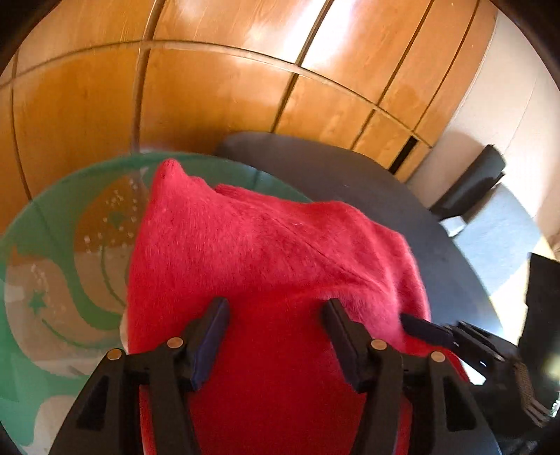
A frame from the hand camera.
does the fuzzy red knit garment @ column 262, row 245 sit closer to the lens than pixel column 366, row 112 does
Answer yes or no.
Yes.
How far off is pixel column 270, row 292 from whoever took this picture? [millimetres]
127 millimetres.
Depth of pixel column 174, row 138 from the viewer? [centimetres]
45.0 centimetres.
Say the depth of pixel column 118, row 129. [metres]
0.347 metres.
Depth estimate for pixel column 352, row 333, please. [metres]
0.085 metres.
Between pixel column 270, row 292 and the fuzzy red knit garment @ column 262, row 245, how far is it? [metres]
0.034 metres.
